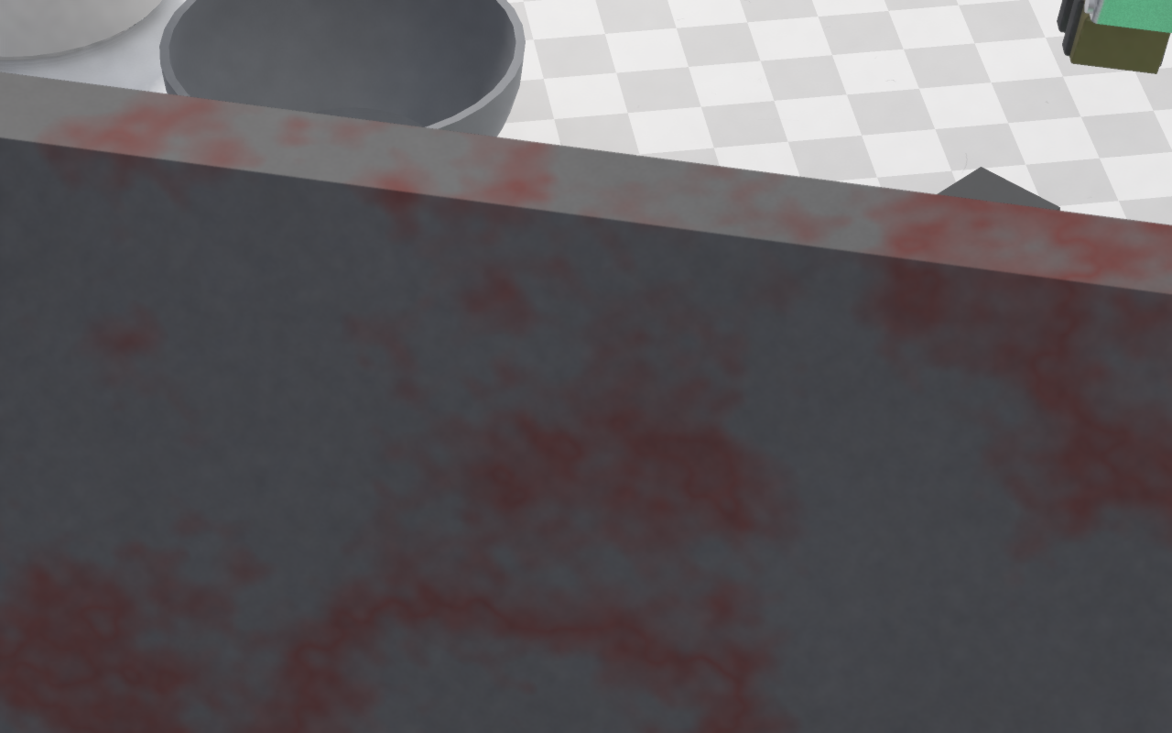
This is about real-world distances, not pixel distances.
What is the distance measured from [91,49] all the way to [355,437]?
0.656 metres

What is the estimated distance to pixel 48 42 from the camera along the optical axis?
1353 millimetres

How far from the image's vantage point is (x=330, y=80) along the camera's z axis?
1.324 m

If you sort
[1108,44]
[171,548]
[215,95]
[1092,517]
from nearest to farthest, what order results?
1. [1092,517]
2. [171,548]
3. [1108,44]
4. [215,95]

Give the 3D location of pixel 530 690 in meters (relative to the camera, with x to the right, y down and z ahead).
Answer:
(-0.010, 0.061, 0.759)

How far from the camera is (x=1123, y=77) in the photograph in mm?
1346

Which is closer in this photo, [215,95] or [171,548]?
[171,548]

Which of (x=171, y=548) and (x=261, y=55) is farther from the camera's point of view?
(x=261, y=55)

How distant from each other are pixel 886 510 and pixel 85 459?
5.93 inches

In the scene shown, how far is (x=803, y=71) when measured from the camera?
4.426ft

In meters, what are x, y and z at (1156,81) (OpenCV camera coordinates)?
(0.190, -0.095, 1.344)

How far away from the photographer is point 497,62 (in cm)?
129.4

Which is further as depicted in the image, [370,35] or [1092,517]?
[370,35]

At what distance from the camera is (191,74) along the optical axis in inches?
50.81

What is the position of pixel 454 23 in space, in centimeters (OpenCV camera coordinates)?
(-4.3, -11.1, 131.1)

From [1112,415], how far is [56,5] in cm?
71.8

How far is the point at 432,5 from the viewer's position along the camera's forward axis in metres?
1.315

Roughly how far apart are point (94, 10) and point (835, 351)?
69.9 centimetres

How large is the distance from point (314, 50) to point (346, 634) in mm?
584

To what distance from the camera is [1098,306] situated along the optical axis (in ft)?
2.223

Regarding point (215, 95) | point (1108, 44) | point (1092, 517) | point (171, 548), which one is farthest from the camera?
point (215, 95)

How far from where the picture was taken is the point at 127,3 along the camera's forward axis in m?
1.362

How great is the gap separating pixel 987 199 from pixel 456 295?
548 mm
